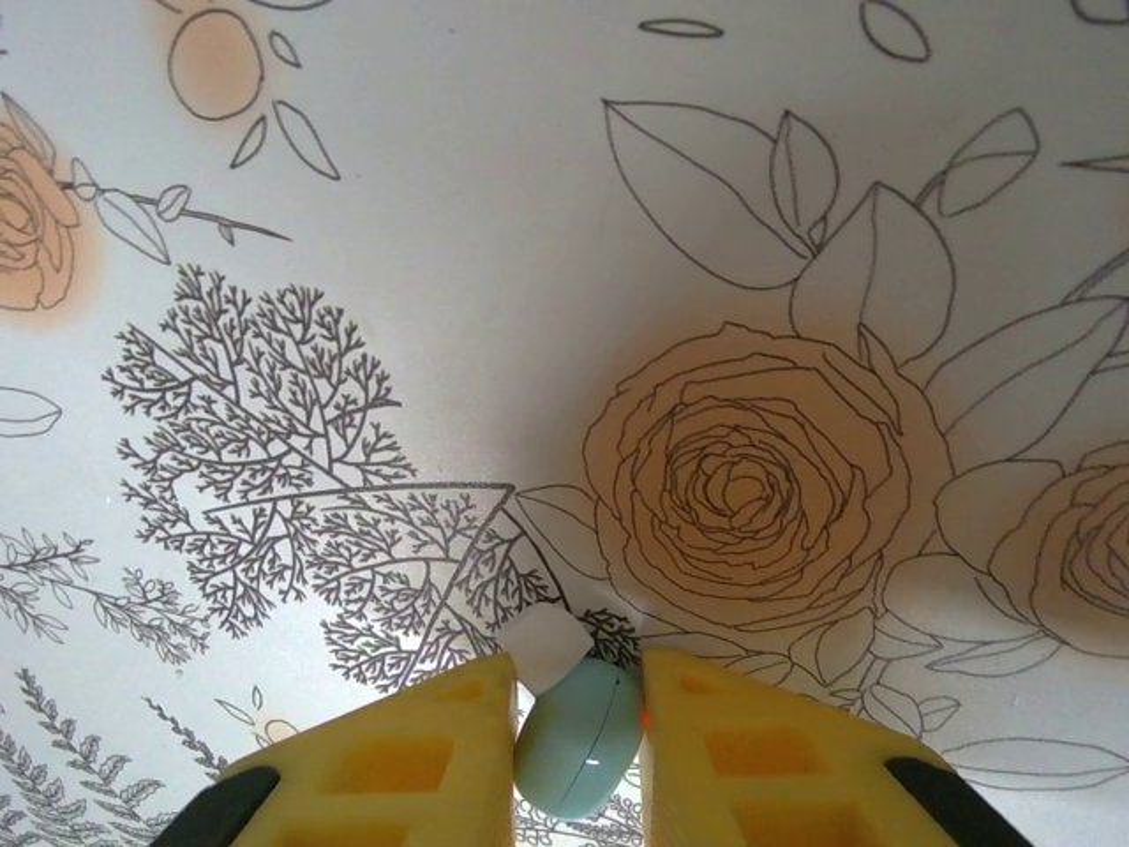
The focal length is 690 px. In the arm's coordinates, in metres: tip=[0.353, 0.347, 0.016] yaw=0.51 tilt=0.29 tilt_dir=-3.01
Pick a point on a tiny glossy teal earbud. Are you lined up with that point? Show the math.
Tiny glossy teal earbud: at (579, 750)
Spot straight below the gripper: (578, 685)
Offset right in the picture ≈ 0.003 m
Offset up in the picture ≈ -0.001 m
Picture right, in the arm's axes = (cos(yaw), sin(yaw)) = (cos(0.51), sin(0.51)) = (0.873, 0.488)
Picture up, in the arm's axes = (-sin(yaw), cos(yaw)) = (-0.488, 0.873)
Move = offset right × picture right + offset up × picture up = 0.003 × (0.873, 0.488) + (-0.001) × (-0.488, 0.873) = (0.003, 0.001) m
New position = tip + move = (0.353, 0.347) + (0.003, 0.001) = (0.356, 0.348) m
Length of the move = √(0.003² + 0.001²) = 0.003 m
Lined up (within 0.02 m)? 0.003 < 0.02, so yes
